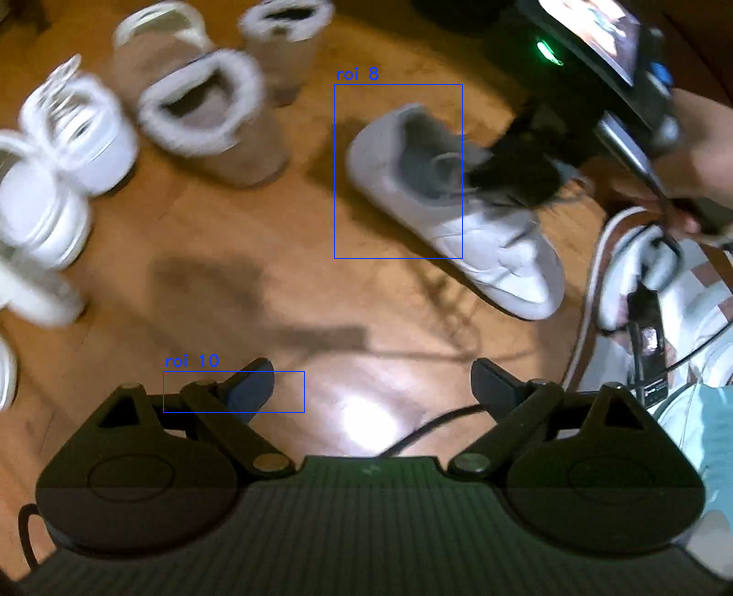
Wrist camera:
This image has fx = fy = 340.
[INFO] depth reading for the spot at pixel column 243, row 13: 35 centimetres
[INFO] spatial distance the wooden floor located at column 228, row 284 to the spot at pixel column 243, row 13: 43 centimetres
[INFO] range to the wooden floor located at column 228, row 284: 28 centimetres
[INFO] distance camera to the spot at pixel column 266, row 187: 31 centimetres
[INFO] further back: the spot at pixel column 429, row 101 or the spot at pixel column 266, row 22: the spot at pixel column 429, row 101
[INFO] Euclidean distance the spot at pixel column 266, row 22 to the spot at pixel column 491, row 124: 30 centimetres
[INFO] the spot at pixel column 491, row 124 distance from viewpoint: 39 centimetres
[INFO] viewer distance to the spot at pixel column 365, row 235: 32 centimetres
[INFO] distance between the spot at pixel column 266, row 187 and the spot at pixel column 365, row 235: 11 centimetres
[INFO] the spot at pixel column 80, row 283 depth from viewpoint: 24 centimetres
